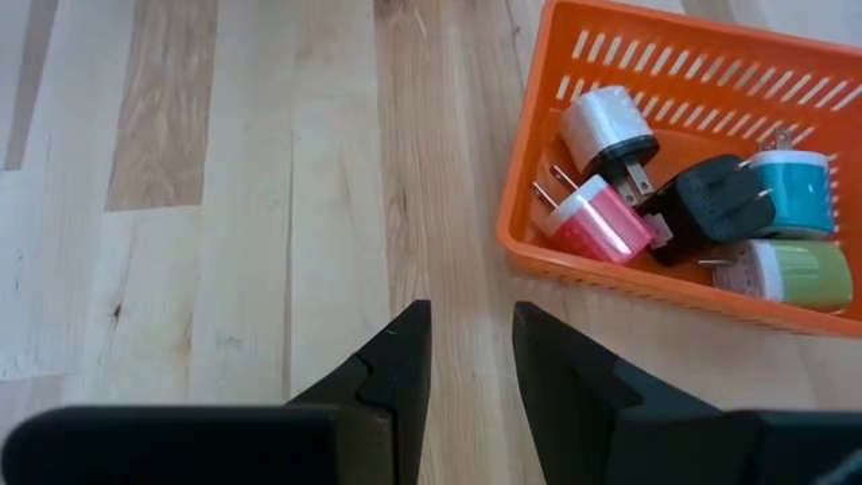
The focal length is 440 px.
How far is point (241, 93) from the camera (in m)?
0.228
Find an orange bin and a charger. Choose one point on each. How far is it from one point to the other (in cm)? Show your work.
Orange bin: at (725, 81), depth: about 18.4 cm
Charger: at (710, 208), depth: about 16.6 cm
Difference across the image: about 5.8 cm
Depth difference = 18.4 - 16.6 = 1.8 cm
Straight-line distance = sqrt(difference across the image^2 + depth difference^2) = sqrt(5.8^2 + 1.8^2) = 6.1 cm
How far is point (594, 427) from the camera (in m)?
0.062
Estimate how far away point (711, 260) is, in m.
0.184
